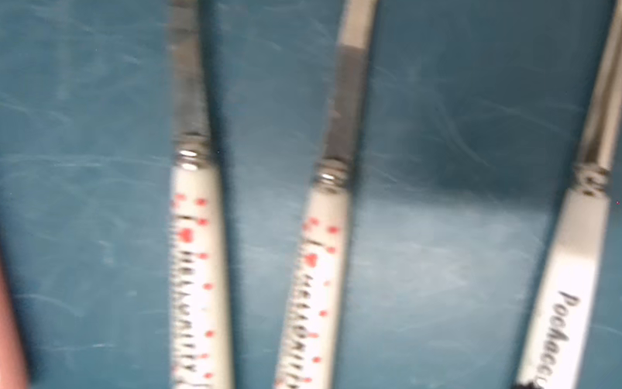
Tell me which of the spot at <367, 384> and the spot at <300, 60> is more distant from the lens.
the spot at <367, 384>

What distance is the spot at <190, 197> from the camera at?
14.2 centimeters

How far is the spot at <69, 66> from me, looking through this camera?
14.5 centimeters

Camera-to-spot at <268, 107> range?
13.7 centimeters

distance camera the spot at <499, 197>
13.0 centimeters

